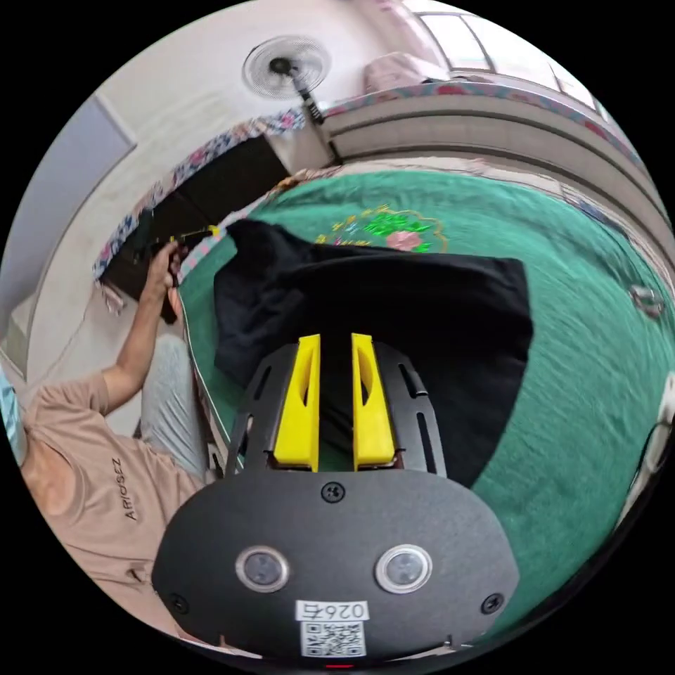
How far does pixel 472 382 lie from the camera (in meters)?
0.186

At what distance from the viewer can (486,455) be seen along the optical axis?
0.489ft

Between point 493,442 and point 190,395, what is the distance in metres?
0.625

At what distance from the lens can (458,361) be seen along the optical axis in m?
0.201

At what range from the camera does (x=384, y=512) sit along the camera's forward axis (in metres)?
0.040

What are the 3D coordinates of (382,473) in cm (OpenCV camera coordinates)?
(1.2, 3.7, 4.9)

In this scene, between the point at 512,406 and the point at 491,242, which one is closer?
the point at 512,406

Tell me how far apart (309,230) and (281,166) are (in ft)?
3.842

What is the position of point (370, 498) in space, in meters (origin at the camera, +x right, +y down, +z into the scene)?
(0.008, 0.042, 0.043)

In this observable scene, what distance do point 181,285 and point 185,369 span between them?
0.749m

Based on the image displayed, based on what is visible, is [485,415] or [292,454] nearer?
[292,454]

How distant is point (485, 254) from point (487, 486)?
32.4 cm

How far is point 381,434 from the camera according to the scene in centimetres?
6.7

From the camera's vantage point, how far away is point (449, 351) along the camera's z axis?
210 mm

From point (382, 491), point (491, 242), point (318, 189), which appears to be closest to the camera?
point (382, 491)

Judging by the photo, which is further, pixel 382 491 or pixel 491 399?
pixel 491 399

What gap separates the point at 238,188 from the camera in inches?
38.98

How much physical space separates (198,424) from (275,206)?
38.41 inches

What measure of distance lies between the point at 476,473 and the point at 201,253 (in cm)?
139.5

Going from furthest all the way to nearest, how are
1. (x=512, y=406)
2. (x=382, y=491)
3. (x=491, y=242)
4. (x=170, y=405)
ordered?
1. (x=170, y=405)
2. (x=491, y=242)
3. (x=512, y=406)
4. (x=382, y=491)

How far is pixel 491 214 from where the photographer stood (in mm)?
287

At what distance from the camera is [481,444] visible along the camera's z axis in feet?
0.511

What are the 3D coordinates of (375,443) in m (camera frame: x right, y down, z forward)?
(0.012, 0.036, 0.065)
